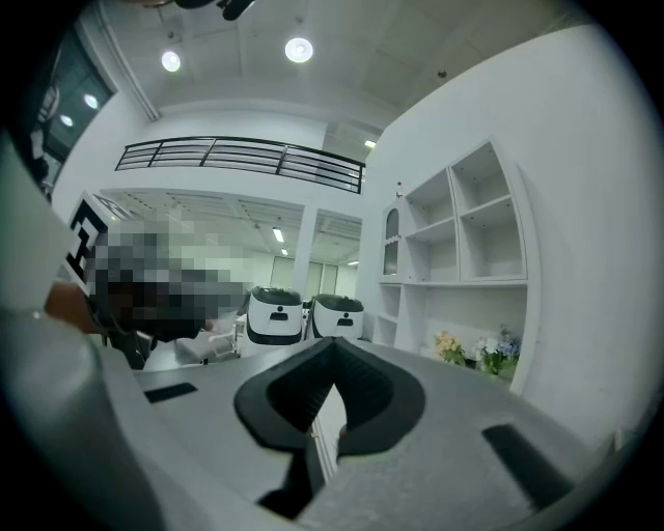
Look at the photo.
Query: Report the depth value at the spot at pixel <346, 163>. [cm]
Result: Close to 291.2 cm.
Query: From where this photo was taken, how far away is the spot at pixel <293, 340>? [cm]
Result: That's 142.3 cm.
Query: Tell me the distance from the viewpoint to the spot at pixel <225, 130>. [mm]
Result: The camera is 2473 mm from the spot at pixel <225, 130>.
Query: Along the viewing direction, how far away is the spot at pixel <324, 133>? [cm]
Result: 303.5 cm, roughly.
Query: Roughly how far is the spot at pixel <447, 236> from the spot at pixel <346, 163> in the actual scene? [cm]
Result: Looks like 278.2 cm.
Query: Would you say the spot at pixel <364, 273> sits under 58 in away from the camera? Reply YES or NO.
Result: NO
